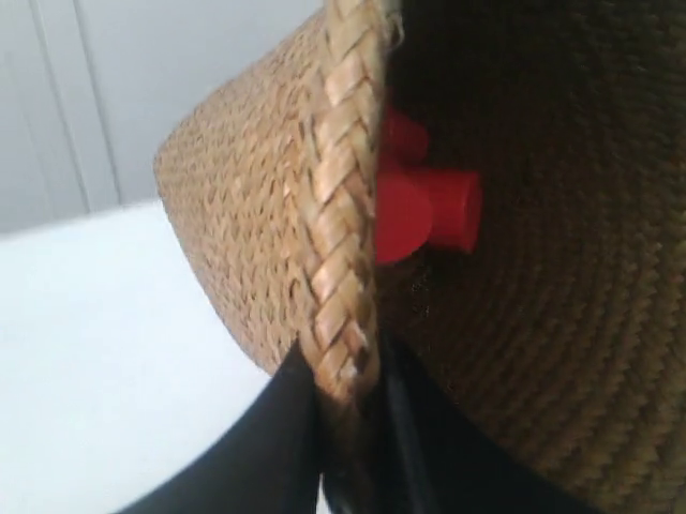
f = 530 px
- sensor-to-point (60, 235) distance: 62.3 centimeters
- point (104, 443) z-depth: 39.7 centimeters
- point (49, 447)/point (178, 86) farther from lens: point (178, 86)
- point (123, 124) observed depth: 65.8 centimeters
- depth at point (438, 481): 6.6 centimeters
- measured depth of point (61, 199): 65.0 centimeters
